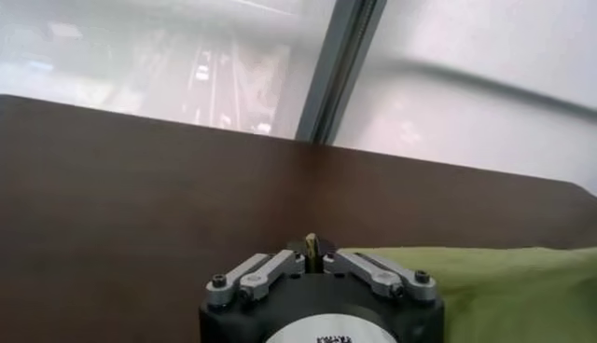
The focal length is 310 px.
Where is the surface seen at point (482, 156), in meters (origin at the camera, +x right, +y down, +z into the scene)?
(0.546, -0.050, 0.911)

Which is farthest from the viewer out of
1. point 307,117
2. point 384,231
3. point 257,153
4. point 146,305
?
point 307,117

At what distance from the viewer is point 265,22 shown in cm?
58.9

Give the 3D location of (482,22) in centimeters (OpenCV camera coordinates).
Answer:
(40.3, -33.1, 67.0)

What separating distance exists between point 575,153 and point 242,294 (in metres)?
1.210

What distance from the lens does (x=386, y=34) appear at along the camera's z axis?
2.154ft

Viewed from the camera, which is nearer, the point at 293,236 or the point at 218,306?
the point at 218,306

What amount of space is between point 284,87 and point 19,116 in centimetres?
45.1

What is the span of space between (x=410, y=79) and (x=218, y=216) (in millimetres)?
586

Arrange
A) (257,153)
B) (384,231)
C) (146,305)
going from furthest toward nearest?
(257,153) > (384,231) > (146,305)

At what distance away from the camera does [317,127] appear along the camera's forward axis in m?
0.754

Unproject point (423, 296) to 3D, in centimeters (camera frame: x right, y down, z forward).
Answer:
(6.2, 6.2, 15.1)

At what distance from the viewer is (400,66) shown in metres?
0.706

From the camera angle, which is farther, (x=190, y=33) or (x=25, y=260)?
(x=190, y=33)

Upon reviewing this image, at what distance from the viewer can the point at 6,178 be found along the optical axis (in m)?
0.321

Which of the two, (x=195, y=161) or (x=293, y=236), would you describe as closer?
(x=293, y=236)

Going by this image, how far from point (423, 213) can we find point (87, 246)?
43.0 centimetres

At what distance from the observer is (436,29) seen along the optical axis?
666mm

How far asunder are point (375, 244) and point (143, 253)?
26.5cm

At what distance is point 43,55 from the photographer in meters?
0.544

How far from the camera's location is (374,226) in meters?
0.414

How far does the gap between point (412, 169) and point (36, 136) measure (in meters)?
0.571

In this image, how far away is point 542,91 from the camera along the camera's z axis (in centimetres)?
80.1
